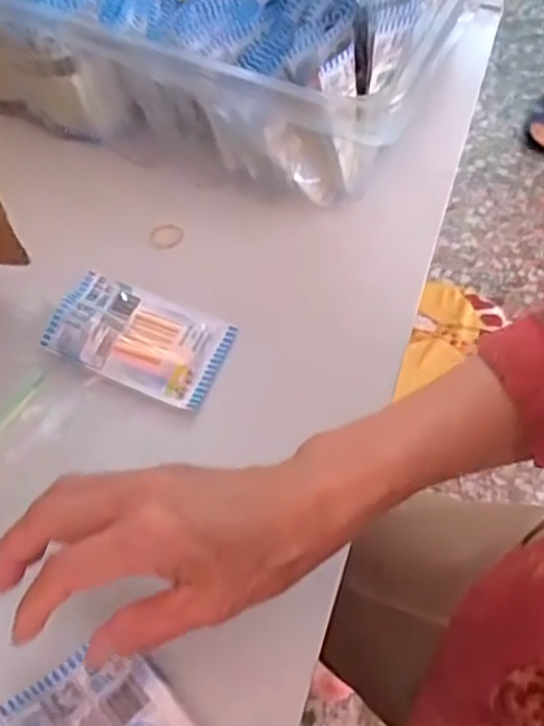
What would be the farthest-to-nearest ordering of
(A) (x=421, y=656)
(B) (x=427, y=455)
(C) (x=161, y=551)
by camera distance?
(A) (x=421, y=656) → (B) (x=427, y=455) → (C) (x=161, y=551)

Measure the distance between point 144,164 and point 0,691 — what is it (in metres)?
0.355

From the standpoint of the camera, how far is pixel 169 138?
1.801ft

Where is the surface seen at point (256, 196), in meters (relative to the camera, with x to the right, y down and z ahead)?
(-0.011, -0.112, 0.520)

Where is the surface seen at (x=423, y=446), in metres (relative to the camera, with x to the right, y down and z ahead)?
(0.069, 0.037, 0.351)

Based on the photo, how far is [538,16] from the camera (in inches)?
73.64

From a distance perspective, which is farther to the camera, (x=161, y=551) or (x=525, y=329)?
(x=525, y=329)

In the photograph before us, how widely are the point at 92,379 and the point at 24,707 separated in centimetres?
18.0

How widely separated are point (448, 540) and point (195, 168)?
1.023 feet

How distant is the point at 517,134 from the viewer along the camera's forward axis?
1617 millimetres

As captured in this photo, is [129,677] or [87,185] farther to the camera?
[87,185]

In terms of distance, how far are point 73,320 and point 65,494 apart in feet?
0.514

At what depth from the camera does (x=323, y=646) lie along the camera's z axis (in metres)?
0.570

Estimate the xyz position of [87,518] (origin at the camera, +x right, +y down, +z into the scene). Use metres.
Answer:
(-0.079, 0.067, 0.333)

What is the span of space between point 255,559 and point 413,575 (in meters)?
0.240

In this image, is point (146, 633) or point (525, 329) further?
point (525, 329)

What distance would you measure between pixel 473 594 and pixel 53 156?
16.40 inches

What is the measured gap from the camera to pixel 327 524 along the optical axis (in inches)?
13.06

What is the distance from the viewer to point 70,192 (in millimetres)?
545

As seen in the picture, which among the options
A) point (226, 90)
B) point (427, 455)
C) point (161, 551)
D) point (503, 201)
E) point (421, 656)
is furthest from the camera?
point (503, 201)

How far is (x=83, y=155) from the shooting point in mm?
550

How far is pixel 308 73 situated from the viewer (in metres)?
0.485

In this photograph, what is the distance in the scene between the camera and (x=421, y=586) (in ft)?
1.731
